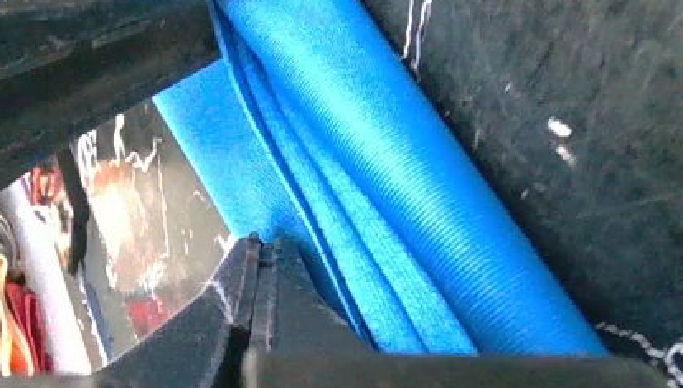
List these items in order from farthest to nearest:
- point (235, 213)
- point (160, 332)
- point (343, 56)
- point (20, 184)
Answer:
point (20, 184) > point (235, 213) > point (343, 56) > point (160, 332)

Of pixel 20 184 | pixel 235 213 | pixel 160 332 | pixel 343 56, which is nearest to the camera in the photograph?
pixel 160 332

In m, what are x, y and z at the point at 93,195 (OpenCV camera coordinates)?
(-0.121, 0.001, 0.340)

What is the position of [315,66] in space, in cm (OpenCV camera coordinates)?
(-0.4, -2.0, 11.4)

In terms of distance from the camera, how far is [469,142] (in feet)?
0.354

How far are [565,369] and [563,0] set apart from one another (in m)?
0.065

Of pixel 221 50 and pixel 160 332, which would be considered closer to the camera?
pixel 160 332

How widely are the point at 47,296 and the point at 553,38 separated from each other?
55.0 centimetres

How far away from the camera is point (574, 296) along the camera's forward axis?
0.315ft

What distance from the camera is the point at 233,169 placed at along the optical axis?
15.3 cm

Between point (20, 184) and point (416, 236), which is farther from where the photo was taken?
point (20, 184)

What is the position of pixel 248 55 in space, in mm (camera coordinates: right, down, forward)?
(-17, -25, 128)

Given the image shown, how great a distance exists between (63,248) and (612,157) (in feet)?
1.311

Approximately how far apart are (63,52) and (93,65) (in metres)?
0.014

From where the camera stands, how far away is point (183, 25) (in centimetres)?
12.8

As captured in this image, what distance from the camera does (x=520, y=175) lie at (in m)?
0.100

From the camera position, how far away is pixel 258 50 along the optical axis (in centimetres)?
12.3

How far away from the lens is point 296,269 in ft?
0.395

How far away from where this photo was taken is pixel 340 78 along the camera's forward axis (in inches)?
4.41

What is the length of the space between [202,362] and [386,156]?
4.2 centimetres

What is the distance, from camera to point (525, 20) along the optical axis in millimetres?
94

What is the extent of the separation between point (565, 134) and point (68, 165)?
346mm

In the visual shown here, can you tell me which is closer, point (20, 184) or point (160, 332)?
point (160, 332)
